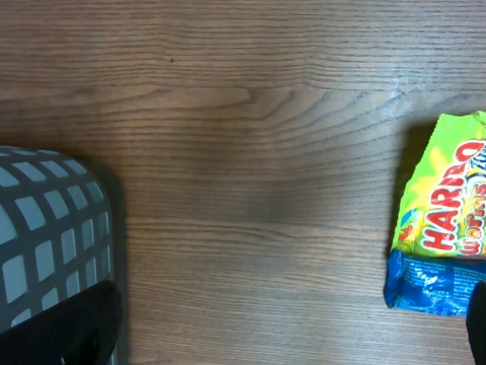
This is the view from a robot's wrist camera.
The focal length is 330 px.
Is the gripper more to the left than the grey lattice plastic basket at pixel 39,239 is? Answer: no
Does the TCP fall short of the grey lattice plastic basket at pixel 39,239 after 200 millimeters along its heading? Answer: no
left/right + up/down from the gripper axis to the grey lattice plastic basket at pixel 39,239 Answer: left 150 millimeters; down 45 millimeters
